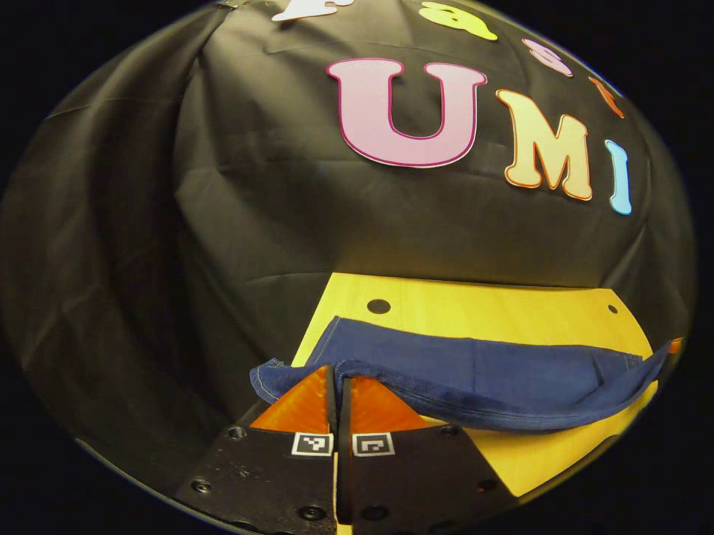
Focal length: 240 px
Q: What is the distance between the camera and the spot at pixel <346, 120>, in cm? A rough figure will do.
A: 41
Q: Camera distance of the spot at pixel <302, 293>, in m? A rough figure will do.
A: 0.67
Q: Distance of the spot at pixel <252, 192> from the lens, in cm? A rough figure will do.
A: 53
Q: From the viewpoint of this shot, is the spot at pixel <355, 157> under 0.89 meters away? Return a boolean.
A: true
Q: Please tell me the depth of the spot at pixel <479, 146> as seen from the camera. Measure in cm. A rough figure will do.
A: 41
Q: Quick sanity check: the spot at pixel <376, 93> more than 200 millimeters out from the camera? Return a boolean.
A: true
